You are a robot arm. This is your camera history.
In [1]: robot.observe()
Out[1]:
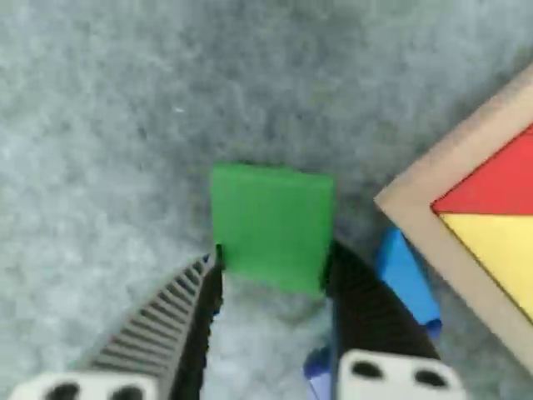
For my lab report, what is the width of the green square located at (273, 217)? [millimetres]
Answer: I'd put it at 35 mm.
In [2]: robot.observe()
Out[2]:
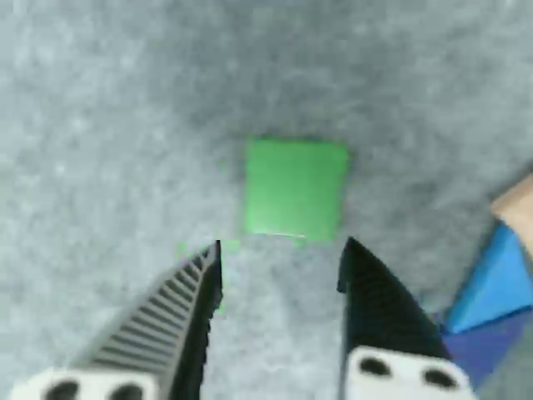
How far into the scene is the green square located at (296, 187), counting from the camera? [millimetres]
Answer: That's 139 mm.
